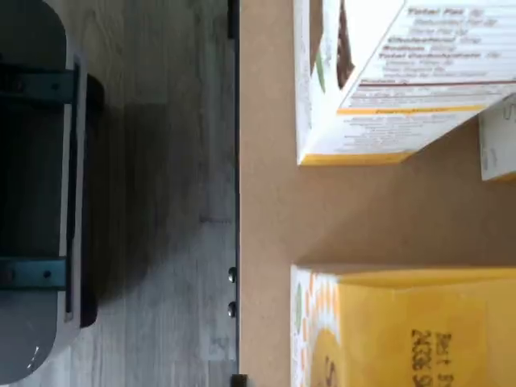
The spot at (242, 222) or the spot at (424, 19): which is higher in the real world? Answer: the spot at (424, 19)
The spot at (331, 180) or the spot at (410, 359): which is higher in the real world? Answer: the spot at (410, 359)
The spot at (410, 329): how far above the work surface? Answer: 0.135 m
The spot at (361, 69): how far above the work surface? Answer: 0.128 m
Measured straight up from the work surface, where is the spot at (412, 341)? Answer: 0.135 m
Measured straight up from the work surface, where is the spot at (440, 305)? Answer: 0.135 m
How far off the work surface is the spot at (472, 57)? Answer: 0.135 m
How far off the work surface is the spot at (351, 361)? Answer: 0.133 m
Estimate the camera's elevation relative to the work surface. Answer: 0.242 m
